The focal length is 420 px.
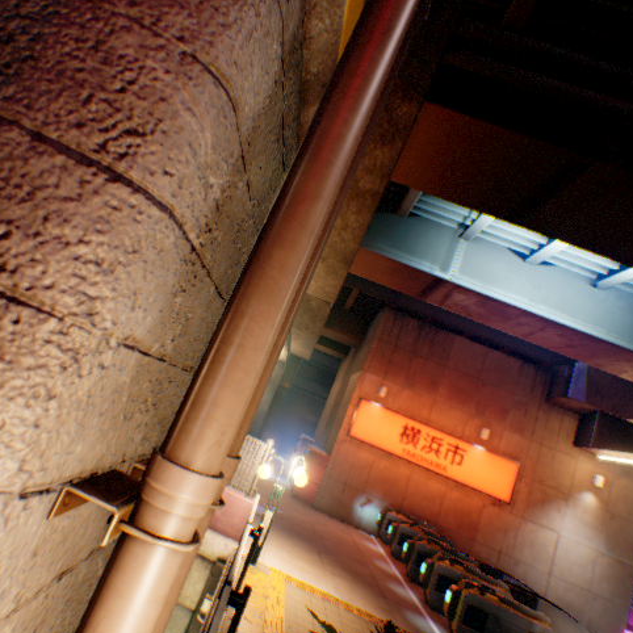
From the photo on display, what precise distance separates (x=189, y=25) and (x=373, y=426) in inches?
688

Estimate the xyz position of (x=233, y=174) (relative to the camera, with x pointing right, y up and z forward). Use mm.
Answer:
(-309, 523, 1500)

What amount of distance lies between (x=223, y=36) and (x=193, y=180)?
43cm

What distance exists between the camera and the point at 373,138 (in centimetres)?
574

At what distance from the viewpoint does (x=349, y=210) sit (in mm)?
7843

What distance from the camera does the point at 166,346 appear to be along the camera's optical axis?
152 centimetres

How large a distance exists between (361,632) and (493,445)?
12002 mm

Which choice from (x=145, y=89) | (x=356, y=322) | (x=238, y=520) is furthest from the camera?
(x=356, y=322)

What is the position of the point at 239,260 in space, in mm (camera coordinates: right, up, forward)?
(-396, 285, 2095)

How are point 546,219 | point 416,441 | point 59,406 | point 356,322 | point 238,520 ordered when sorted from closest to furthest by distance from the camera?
point 59,406, point 546,219, point 238,520, point 416,441, point 356,322

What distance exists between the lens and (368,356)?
1838 cm

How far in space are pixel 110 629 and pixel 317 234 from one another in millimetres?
1328

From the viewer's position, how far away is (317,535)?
1300 centimetres

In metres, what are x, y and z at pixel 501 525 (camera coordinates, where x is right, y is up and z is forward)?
(7.11, -8.15, 17.34)

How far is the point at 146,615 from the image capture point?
1.18 metres

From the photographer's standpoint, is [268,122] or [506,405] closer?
[268,122]

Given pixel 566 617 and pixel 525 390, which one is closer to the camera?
pixel 566 617

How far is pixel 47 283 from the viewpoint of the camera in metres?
0.95

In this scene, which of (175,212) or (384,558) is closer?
(175,212)

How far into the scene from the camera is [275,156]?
6.49 feet

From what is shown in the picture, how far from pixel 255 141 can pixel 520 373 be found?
767 inches

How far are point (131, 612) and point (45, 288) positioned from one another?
0.92 metres

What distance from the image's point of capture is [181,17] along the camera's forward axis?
112cm
